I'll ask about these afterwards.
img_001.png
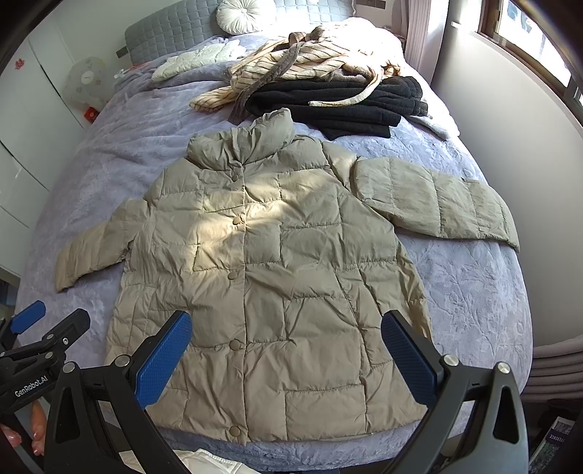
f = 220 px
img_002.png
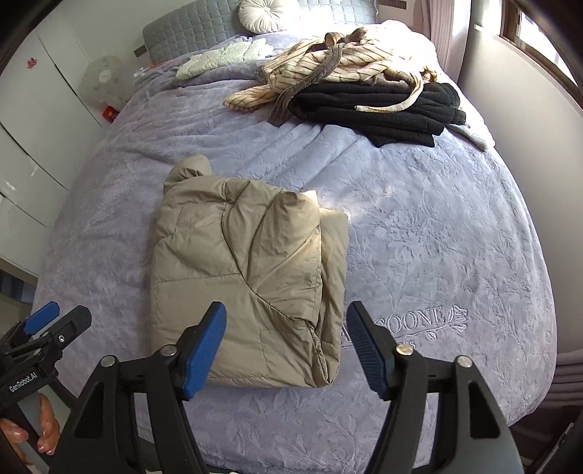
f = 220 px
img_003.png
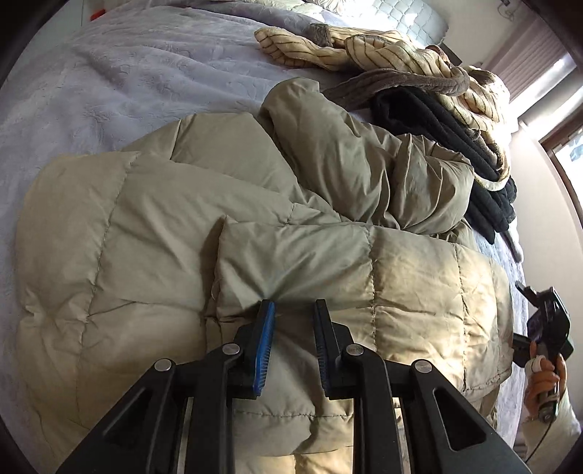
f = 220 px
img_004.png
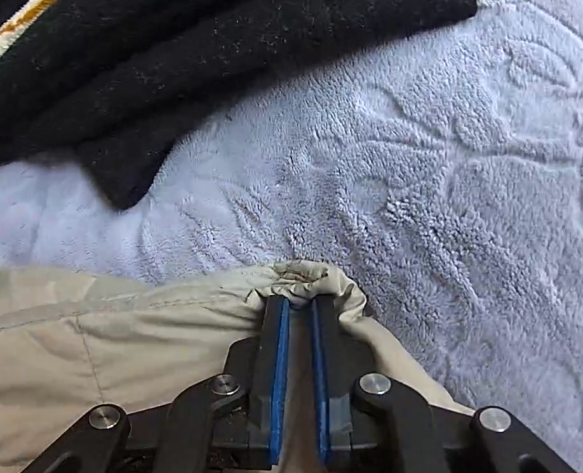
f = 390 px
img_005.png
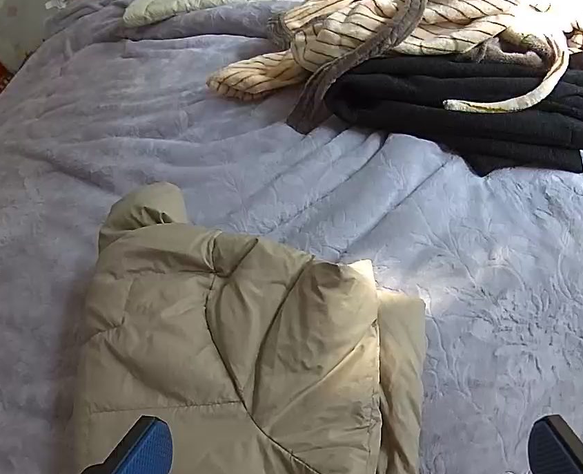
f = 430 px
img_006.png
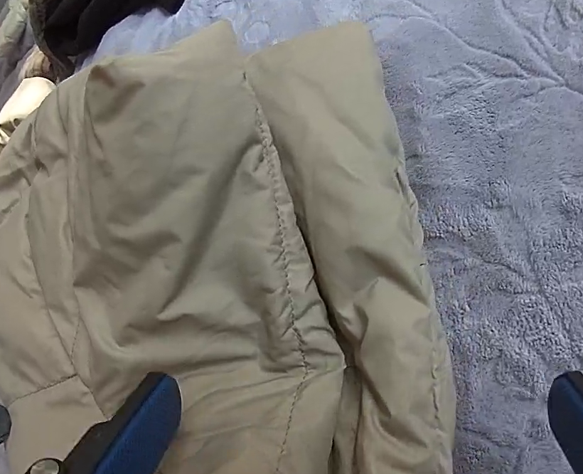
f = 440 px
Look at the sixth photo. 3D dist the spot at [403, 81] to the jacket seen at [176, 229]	114 mm
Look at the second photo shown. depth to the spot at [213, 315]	102 mm
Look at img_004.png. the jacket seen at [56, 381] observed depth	109 mm
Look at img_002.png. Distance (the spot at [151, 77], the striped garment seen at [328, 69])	1233 mm
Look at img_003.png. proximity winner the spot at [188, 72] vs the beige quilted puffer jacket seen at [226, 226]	The beige quilted puffer jacket seen at [226, 226]
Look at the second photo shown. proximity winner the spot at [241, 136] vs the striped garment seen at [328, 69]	The striped garment seen at [328, 69]
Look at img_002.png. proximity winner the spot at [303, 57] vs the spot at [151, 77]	The spot at [303, 57]
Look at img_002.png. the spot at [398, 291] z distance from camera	302 mm
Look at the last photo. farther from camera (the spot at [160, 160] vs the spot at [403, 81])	The spot at [403, 81]
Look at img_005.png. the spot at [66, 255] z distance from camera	517 mm
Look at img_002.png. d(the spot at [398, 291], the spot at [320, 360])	158 mm
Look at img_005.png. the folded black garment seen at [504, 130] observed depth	447 mm
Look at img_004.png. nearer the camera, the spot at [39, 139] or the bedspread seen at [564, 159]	The bedspread seen at [564, 159]
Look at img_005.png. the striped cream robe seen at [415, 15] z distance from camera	456 mm
